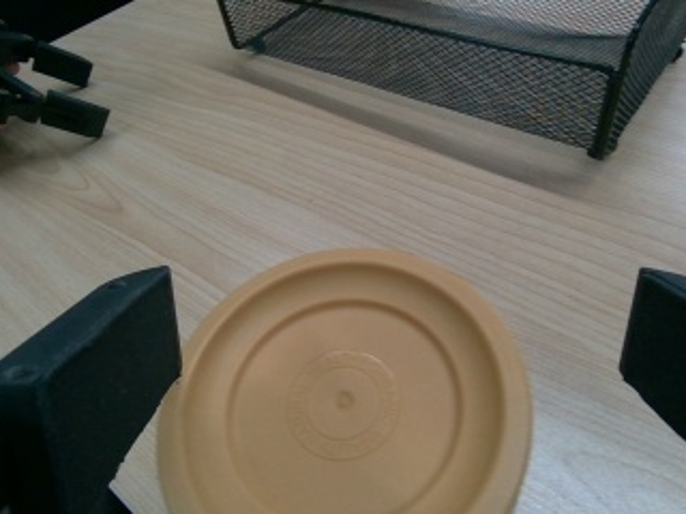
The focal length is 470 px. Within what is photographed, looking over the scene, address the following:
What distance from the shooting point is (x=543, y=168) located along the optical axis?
25.8 cm

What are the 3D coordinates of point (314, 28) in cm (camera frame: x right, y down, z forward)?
(-1.9, -15.2, 31.0)

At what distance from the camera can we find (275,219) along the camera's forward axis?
264mm

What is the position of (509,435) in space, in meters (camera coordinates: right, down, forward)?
(0.032, 0.034, 0.088)

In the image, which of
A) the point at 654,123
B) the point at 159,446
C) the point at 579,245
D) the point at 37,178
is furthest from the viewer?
the point at 37,178

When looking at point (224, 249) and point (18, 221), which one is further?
point (18, 221)

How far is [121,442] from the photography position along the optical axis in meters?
0.072

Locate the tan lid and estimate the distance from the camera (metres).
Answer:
(344, 388), 0.107 metres

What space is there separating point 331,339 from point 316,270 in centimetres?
1.8

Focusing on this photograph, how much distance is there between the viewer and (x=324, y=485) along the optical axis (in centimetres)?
9.5

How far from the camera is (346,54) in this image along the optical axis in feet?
1.003

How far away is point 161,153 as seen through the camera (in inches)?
12.82

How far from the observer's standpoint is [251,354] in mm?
115

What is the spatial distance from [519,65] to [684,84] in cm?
14.5

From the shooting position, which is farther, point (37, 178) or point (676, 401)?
point (37, 178)

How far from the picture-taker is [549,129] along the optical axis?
0.244 meters

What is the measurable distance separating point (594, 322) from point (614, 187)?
0.290 feet
